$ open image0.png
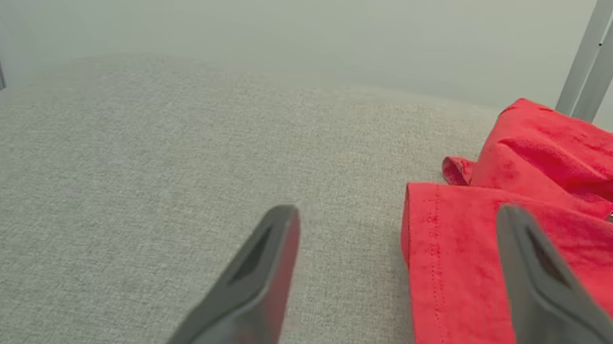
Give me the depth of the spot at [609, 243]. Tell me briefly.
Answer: Its depth is about 23.7 centimetres.
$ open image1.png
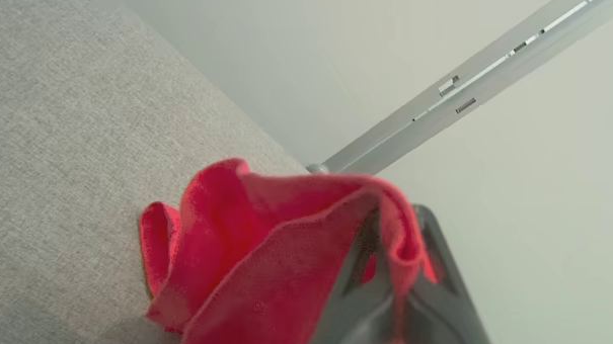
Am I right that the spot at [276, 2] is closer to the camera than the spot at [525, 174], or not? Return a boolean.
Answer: True
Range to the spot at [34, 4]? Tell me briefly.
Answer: Somewhere near 31.6 centimetres.
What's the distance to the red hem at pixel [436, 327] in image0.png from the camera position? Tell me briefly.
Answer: Its depth is about 21.3 centimetres.
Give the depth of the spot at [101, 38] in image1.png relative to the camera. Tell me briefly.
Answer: The spot at [101, 38] in image1.png sits about 34.8 centimetres away.
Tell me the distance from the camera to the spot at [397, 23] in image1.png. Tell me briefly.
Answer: 69.0 centimetres or so.
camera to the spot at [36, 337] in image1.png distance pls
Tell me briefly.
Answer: Approximately 20.1 centimetres.
